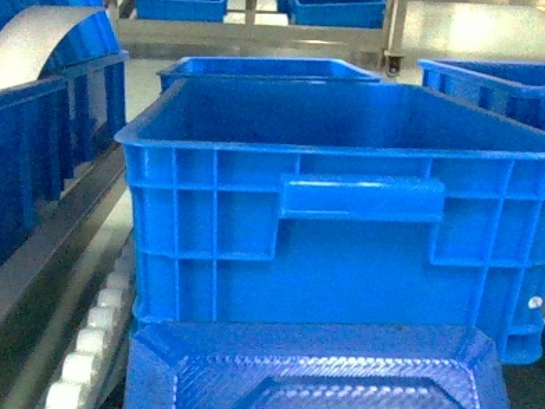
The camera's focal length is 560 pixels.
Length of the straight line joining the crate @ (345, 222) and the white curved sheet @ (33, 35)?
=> 51.3 cm
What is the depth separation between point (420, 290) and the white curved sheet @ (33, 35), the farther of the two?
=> 29.2 cm
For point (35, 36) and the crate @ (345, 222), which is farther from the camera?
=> point (35, 36)
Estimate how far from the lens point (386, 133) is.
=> 79.3 cm
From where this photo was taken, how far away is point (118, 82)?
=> 111.8 cm
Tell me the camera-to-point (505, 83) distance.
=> 82.0 cm
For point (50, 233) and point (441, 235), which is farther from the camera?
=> point (50, 233)
